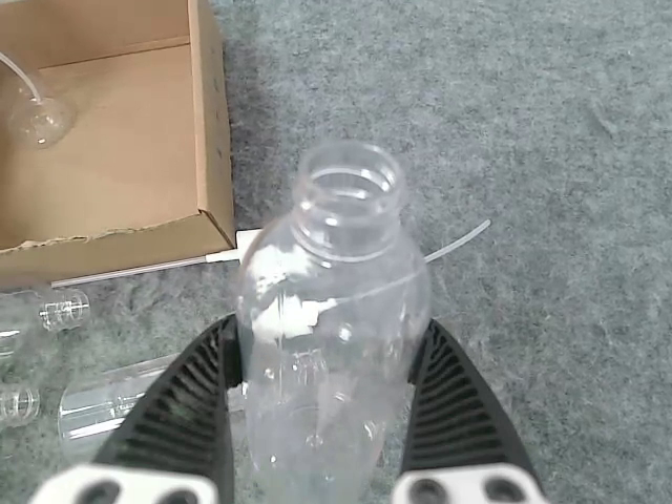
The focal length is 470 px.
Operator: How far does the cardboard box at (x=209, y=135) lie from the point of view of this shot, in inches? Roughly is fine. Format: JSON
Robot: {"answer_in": 9}
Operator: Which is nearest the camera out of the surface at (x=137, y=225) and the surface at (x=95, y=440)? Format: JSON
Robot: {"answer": "surface at (x=95, y=440)"}
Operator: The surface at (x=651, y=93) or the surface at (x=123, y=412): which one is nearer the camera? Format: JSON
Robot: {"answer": "surface at (x=123, y=412)"}
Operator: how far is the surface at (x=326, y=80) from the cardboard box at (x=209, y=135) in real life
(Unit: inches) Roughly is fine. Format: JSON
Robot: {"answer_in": 4}
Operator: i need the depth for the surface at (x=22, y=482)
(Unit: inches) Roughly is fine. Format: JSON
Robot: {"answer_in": 9}
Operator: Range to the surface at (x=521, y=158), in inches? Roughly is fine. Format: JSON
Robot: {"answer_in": 11}
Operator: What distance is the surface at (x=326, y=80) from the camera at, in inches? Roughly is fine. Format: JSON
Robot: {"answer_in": 12}
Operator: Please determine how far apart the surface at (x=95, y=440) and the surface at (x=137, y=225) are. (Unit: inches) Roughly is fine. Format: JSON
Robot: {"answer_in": 5}
